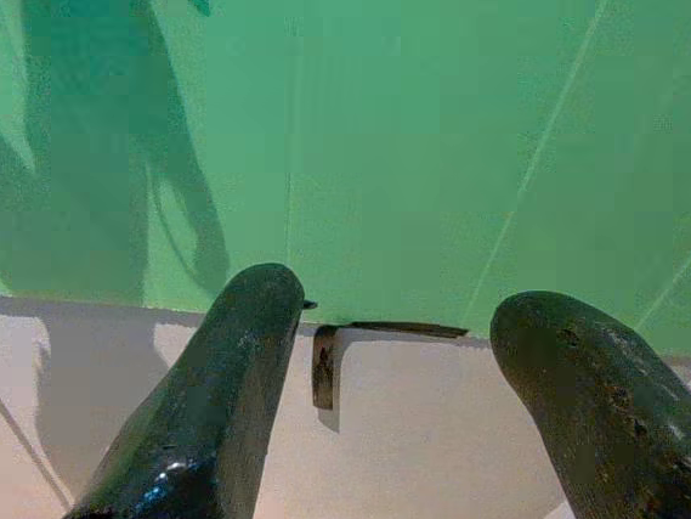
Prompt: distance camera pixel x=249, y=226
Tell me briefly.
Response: Around 28.2 cm.

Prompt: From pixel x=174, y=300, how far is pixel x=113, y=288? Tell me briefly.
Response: Just about 3.8 cm.

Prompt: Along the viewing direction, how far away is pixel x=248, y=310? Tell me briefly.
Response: Roughly 7.9 cm.

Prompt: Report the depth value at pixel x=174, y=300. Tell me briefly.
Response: It's 32.6 cm away.

